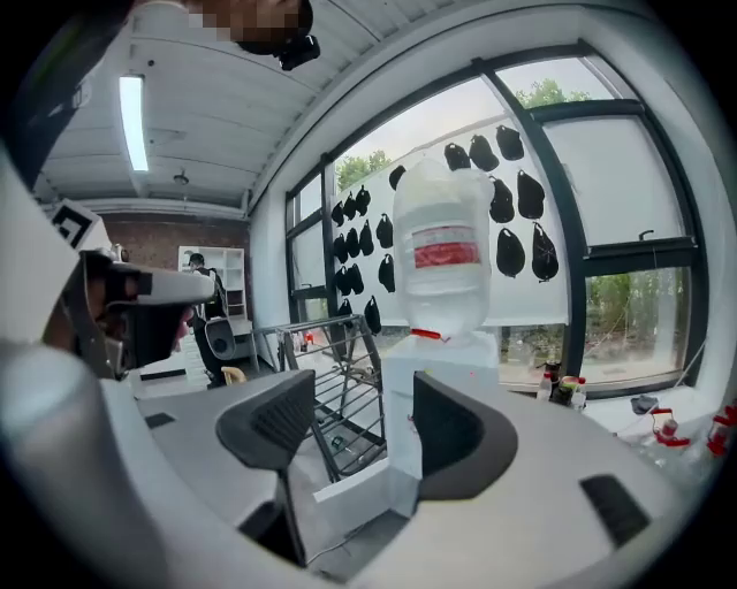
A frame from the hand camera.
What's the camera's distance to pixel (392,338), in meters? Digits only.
1.24
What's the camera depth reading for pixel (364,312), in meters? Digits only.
1.40
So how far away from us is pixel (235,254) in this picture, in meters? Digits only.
2.31
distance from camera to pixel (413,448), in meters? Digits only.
0.43
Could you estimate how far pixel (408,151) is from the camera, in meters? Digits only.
1.04
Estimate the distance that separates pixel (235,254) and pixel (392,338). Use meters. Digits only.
2.67
